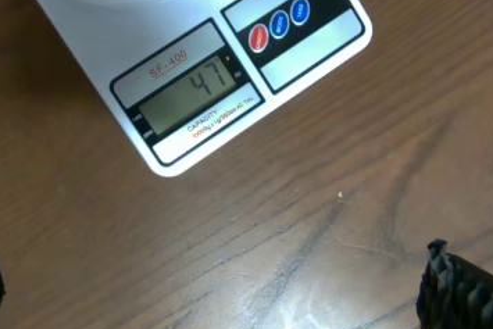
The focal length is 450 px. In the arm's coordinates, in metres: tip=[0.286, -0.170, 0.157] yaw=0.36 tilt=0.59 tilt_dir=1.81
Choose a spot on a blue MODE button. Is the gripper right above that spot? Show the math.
Blue MODE button: pixel (300, 9)
Spot straight below the gripper: (188, 215)
Offset right in the picture ≈ 0.060 m
Offset up in the picture ≈ 0.117 m
Picture right, in the arm's axes = (cos(yaw), sin(yaw)) = (cos(0.36), sin(0.36)) = (0.936, 0.352)
Picture up, in the arm's axes = (-sin(yaw), cos(yaw)) = (-0.352, 0.936)
Move = offset right * picture right + offset up * picture up = 0.060 * (0.936, 0.352) + 0.117 * (-0.352, 0.936) = (0.015, 0.131) m
Target = tip + move = (0.286, -0.170) + (0.015, 0.131) = (0.301, -0.039) m
Distance to move = sqrt(0.015^2 + 0.131^2) = 0.132 m
Lined up (within 0.02 m)? 0.132 >= 0.02, so no
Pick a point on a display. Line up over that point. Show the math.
Display: pixel (202, 86)
Spot straight below the gripper: (188, 215)
Offset right in the picture ≈ 0.006 m
Offset up in the picture ≈ 0.072 m
Picture right, in the arm's axes = (cos(yaw), sin(yaw)) = (cos(0.36), sin(0.36)) = (0.936, 0.352)
Picture up, in the arm's axes = (-sin(yaw), cos(yaw)) = (-0.352, 0.936)
Move = offset right * picture right + offset up * picture up = 0.006 * (0.936, 0.352) + 0.072 * (-0.352, 0.936) = (-0.020, 0.070) m
Target = tip + move = (0.286, -0.170) + (-0.020, 0.070) = (0.266, -0.100) m
Distance to move = sqrt((-0.020)^2 + 0.070^2) = 0.073 m
Lined up to begin with (within 0.02 m)? 0.073 >= 0.02, so no
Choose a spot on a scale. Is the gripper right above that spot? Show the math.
Scale: pixel (207, 15)
Spot straight below the gripper: (188, 215)
Offset right in the picture ≈ 0.007 m
Offset up in the picture ≈ 0.110 m
Picture right, in the arm's axes = (cos(yaw), sin(yaw)) = (cos(0.36), sin(0.36)) = (0.936, 0.352)
Picture up, in the arm's axes = (-sin(yaw), cos(yaw)) = (-0.352, 0.936)
Move = offset right * picture right + offset up * picture up = 0.007 * (0.936, 0.352) + 0.110 * (-0.352, 0.936) = (-0.032, 0.105) m
Target = tip + move = (0.286, -0.170) + (-0.032, 0.105) = (0.254, -0.065) m
Distance to move = sqrt((-0.032)^2 + 0.105^2) = 0.110 m
Lined up (within 0.02 m)? 0.110 >= 0.02, so no
